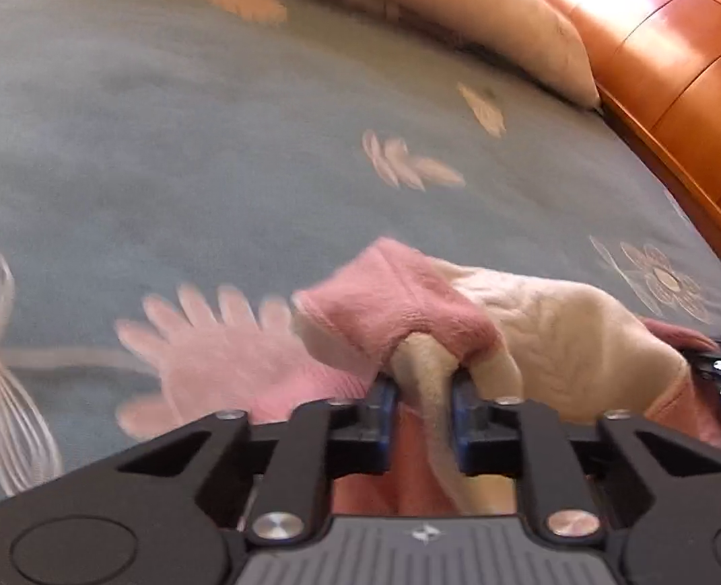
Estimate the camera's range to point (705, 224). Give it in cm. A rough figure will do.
81cm
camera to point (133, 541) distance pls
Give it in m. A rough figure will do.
0.06m
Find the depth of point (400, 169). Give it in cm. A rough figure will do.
47cm
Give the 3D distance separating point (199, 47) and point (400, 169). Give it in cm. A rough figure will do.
25cm
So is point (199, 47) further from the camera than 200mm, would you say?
yes
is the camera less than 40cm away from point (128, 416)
yes
